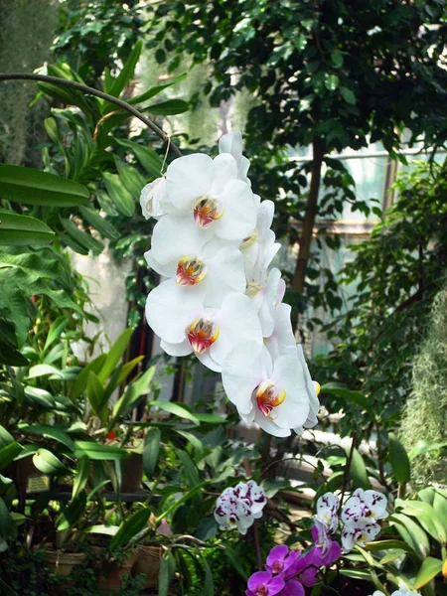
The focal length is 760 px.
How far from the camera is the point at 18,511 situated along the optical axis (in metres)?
2.09

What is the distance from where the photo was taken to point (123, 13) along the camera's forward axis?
2969 mm

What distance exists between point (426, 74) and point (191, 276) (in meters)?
2.20

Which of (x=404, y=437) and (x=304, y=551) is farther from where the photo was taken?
(x=404, y=437)

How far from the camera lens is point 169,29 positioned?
10.1ft

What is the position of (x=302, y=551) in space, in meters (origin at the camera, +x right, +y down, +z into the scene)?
(0.18, 0.59, 1.76)

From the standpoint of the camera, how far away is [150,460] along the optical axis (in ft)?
7.06

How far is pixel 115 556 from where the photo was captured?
1931mm

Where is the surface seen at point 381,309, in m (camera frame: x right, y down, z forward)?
(0.62, 0.04, 2.97)

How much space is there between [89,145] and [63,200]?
0.79m

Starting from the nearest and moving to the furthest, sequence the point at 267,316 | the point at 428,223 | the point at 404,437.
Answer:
the point at 267,316, the point at 404,437, the point at 428,223

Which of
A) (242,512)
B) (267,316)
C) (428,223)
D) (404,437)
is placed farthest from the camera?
(428,223)

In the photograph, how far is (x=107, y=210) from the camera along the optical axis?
173cm

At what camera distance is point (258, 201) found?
60 cm

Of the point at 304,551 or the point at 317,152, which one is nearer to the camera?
the point at 304,551

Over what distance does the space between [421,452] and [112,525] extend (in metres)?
0.85

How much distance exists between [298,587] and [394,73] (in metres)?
2.30

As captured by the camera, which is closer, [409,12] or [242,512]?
[242,512]

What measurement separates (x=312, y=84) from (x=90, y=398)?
1.19 m

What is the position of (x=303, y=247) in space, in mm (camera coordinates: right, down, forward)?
(309, -194, 2936)

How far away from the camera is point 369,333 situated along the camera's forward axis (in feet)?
9.11

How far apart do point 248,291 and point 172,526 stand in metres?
1.75

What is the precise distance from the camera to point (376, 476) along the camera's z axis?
223 centimetres
